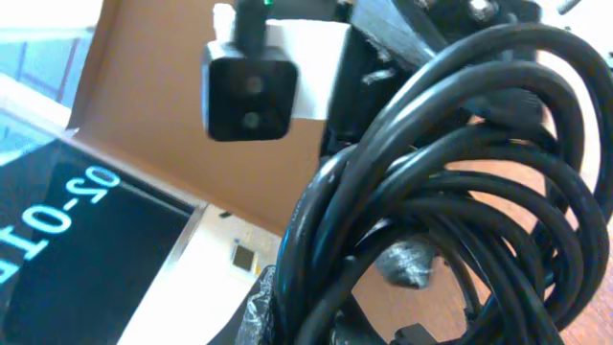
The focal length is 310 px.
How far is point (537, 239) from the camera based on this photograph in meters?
0.092

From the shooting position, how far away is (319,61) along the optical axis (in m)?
0.151

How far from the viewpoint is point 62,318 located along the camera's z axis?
0.548 m

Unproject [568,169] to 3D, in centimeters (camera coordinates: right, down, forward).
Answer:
(6.8, -0.1, 8.0)

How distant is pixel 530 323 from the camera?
92 millimetres

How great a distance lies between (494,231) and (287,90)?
0.105 meters

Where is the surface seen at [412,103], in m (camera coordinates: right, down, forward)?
(0.024, -0.016, 0.070)

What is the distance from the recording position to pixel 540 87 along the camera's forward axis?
77 millimetres

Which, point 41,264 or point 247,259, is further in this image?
point 247,259

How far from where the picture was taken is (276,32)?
5.47 inches

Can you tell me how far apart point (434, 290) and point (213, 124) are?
0.484 metres

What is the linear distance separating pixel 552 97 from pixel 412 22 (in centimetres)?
4.5

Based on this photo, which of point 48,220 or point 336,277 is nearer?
point 336,277

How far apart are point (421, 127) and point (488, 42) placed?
0.027m

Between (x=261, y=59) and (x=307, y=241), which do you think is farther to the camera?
(x=261, y=59)

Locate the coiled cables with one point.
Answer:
(460, 192)

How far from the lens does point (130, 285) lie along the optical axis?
664mm

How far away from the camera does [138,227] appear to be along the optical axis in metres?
0.801
